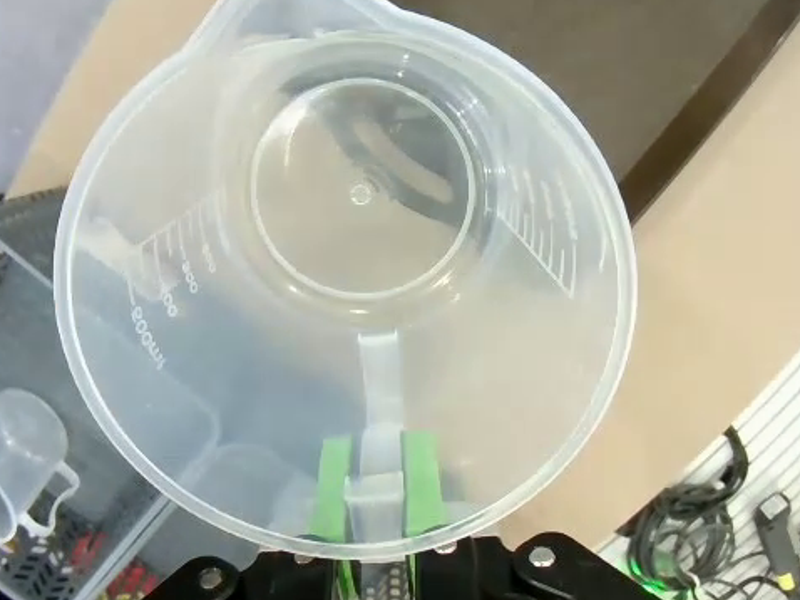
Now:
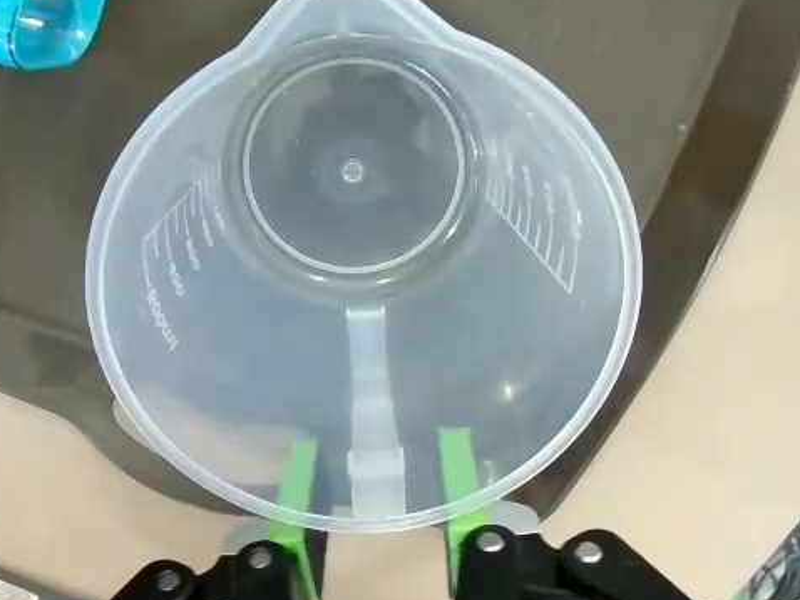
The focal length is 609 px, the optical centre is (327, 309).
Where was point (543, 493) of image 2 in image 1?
hidden
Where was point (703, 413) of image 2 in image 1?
[681, 274]
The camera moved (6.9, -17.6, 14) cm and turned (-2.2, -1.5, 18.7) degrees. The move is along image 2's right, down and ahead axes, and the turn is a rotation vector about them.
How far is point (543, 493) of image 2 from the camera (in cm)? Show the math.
Match in image 1: hidden, so can't triangulate
Estimated depth: about 23.7 cm
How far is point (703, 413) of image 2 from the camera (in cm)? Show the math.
Match in image 1: (681, 274)
Lens distortion: too large to triangulate
Estimated depth: about 25.2 cm
